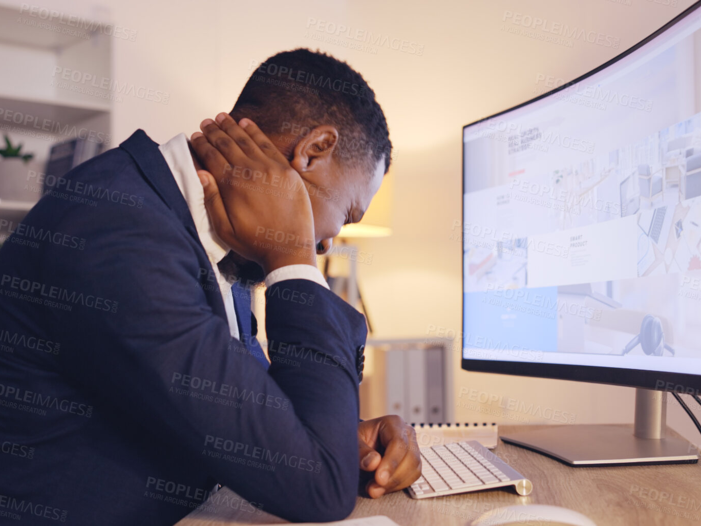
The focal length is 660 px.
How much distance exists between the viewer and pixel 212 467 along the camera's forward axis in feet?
2.15

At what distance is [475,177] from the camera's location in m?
1.26

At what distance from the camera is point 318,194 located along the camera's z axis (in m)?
0.92

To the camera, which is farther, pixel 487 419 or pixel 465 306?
pixel 487 419

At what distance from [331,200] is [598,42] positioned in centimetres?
187

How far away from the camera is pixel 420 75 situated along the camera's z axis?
326 cm

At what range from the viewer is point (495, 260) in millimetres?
1190

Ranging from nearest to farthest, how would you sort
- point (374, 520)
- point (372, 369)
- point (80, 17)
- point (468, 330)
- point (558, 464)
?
1. point (374, 520)
2. point (558, 464)
3. point (468, 330)
4. point (80, 17)
5. point (372, 369)

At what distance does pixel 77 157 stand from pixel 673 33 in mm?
2158

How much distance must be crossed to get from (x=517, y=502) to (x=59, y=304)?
54 centimetres

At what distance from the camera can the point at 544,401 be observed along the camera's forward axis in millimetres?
2641

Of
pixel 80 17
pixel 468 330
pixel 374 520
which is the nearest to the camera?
pixel 374 520

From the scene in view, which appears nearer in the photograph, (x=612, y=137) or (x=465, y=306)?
(x=612, y=137)

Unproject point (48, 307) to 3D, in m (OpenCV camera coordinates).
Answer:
(-0.33, 0.05, 0.71)

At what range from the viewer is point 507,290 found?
46.0 inches

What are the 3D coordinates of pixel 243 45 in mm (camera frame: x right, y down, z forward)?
(-535, -1088, 3273)

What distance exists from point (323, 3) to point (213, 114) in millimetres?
931

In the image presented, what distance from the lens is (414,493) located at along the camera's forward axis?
0.77 metres

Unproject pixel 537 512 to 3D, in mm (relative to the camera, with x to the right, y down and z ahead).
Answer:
(171, 229, 616)

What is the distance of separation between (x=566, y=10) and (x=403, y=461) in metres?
2.25

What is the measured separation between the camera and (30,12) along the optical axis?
2.42 metres

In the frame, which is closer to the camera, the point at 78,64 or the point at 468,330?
the point at 468,330

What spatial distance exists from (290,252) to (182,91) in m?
2.50
